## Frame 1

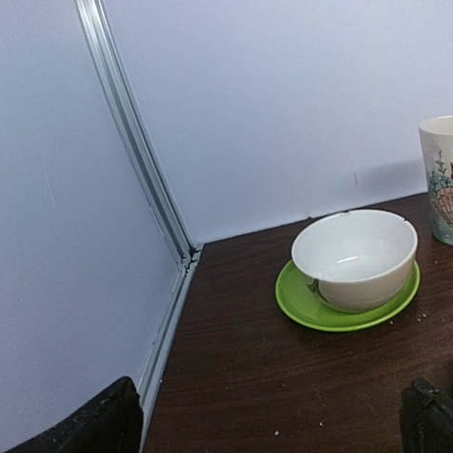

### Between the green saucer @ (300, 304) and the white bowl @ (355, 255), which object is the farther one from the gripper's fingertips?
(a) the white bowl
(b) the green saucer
a

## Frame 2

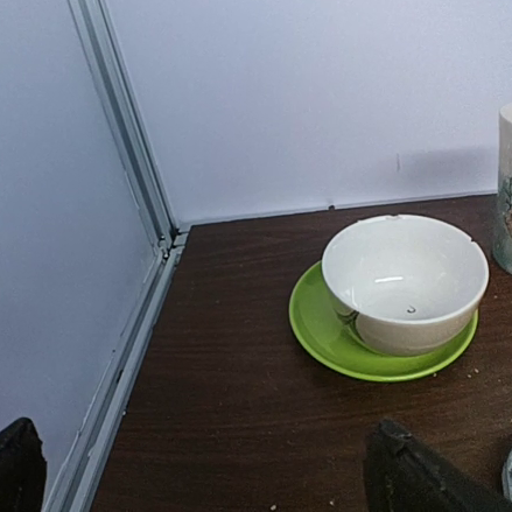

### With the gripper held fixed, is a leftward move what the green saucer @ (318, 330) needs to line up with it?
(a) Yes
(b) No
a

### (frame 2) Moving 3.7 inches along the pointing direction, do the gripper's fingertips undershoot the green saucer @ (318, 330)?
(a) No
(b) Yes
b

